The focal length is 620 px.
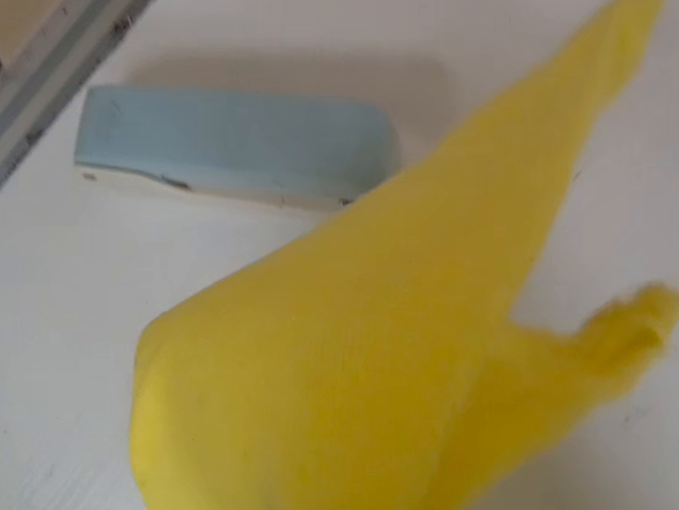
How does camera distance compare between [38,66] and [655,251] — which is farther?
[38,66]

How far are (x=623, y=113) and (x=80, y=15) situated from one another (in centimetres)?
30.0

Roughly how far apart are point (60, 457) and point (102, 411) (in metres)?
0.03

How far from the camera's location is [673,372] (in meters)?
0.28

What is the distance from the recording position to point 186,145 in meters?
0.25

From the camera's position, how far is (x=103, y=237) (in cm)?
30.5

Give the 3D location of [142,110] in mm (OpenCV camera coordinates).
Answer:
(-84, -58, 258)

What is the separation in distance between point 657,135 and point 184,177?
0.722ft

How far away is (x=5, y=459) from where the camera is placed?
297mm

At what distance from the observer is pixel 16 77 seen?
0.35 meters

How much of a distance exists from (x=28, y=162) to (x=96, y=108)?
7.4cm

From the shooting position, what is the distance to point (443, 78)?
305 millimetres

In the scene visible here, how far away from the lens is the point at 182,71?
1.025 feet

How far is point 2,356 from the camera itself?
30.2 cm

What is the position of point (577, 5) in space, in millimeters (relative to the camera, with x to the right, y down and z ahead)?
(117, -116, 305)
